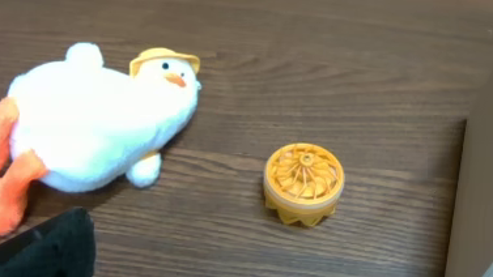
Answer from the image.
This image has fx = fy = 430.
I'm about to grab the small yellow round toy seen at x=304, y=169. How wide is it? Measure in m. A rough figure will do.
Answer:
0.05 metres.
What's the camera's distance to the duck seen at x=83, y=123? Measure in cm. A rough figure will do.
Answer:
23 centimetres.
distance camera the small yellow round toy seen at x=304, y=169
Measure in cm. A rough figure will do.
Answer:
28 centimetres.
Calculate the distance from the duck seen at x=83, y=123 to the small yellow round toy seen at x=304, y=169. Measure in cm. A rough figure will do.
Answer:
13 centimetres.
